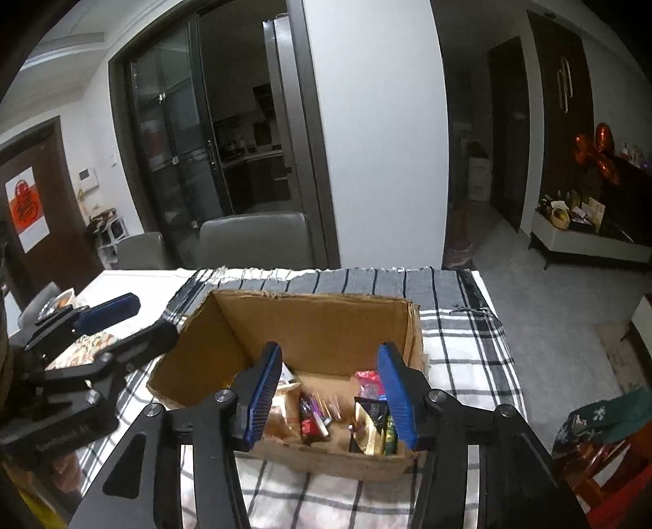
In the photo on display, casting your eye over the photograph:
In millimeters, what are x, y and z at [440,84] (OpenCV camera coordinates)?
(497, -884, 791)

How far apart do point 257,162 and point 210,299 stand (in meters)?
3.35

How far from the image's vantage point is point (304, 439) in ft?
0.81

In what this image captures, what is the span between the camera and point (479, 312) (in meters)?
0.40

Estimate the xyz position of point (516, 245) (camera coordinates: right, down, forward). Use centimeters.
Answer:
(174.8, -32.2, 185.9)

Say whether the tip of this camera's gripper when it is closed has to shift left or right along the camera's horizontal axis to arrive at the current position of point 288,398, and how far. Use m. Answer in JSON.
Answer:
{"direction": "left", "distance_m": 0.050}

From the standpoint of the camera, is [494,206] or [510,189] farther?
[494,206]

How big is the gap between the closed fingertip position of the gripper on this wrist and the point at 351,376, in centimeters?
21.6

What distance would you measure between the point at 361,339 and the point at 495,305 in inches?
58.05

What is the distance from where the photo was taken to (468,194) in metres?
2.81

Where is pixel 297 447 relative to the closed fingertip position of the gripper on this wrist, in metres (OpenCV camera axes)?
(-0.022, 0.069, 0.003)

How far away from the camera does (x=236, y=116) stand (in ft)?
9.69

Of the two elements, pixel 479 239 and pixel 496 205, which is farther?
pixel 496 205

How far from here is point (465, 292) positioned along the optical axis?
44.3 centimetres

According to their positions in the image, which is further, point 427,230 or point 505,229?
point 505,229

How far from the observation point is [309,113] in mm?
1008

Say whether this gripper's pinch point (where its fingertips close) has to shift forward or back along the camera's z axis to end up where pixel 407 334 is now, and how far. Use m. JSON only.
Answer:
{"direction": "forward", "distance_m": 0.113}

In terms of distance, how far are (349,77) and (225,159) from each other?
117.98 inches

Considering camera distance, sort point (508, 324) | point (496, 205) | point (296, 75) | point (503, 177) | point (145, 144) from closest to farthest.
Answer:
point (296, 75) < point (508, 324) < point (145, 144) < point (503, 177) < point (496, 205)

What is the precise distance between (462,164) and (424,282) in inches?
119.94

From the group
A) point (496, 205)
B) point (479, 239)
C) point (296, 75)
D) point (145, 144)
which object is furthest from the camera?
point (496, 205)

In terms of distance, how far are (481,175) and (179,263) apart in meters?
3.53

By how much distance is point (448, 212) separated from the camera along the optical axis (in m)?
1.18

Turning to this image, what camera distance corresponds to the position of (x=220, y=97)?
2681 millimetres

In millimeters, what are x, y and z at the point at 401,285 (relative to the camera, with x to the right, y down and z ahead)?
(143, 9, 492)

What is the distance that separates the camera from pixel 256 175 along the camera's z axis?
10.458 ft

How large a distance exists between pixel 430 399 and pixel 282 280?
50.7 centimetres
